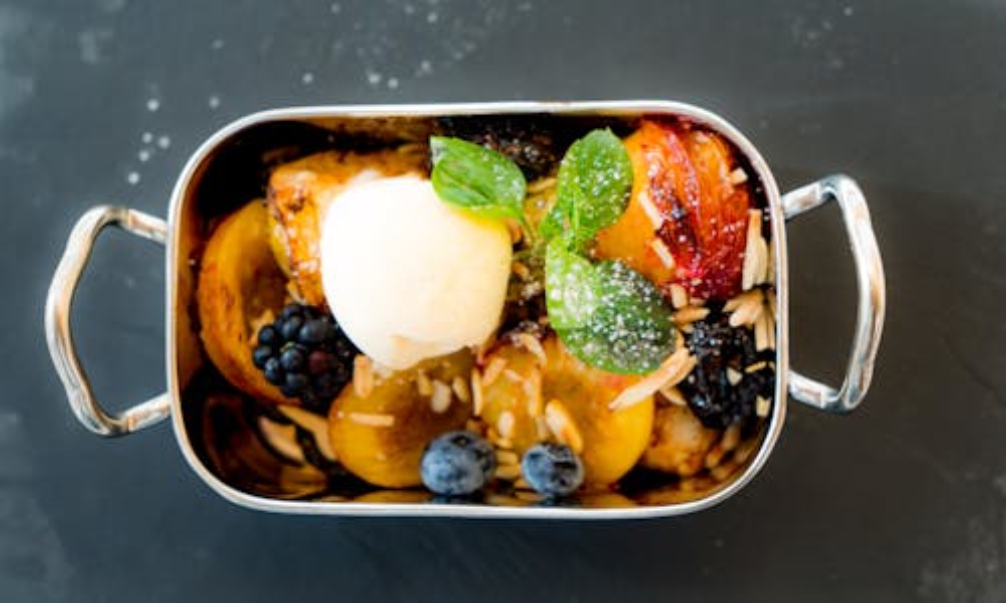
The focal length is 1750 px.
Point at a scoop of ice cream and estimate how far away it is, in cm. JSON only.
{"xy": [411, 272], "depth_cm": 40.0}
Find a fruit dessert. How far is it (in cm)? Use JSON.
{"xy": [493, 318], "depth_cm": 41.1}
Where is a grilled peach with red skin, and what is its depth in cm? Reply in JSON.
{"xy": [681, 212], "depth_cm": 40.7}
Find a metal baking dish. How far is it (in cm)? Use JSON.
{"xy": [312, 131], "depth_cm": 42.3}
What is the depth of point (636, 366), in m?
0.403
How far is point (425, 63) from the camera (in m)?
0.459
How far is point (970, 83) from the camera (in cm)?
45.3
